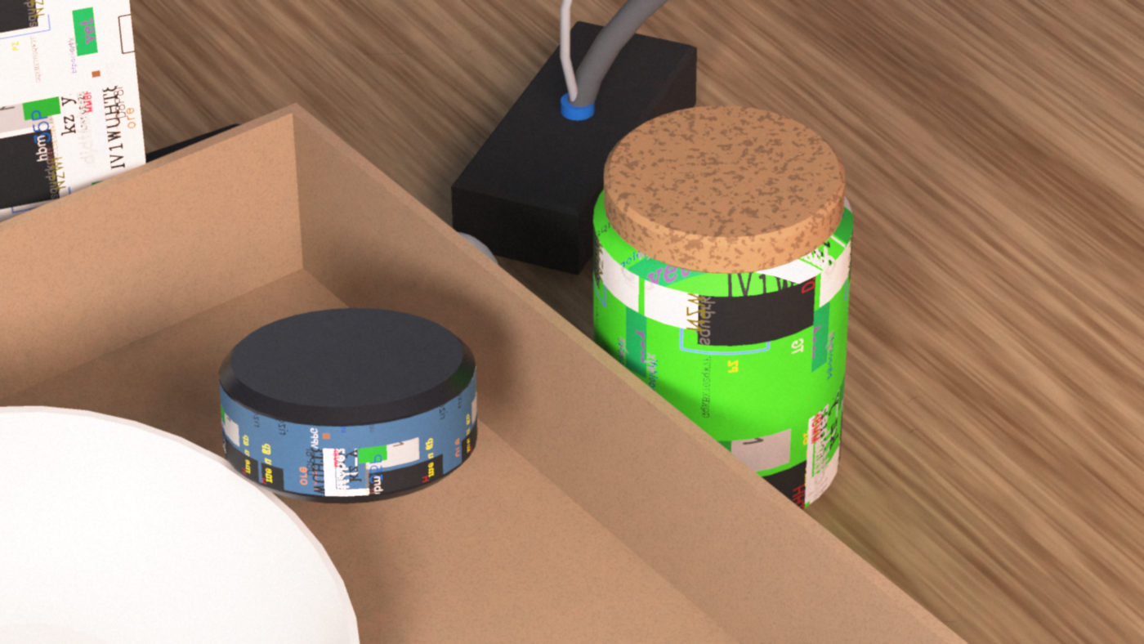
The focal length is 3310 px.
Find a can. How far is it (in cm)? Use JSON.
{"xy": [348, 405], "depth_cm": 106.4}
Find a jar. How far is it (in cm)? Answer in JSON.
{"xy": [732, 283], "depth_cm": 109.0}
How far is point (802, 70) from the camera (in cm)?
139.1
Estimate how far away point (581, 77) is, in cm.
130.0
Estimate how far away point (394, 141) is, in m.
1.351
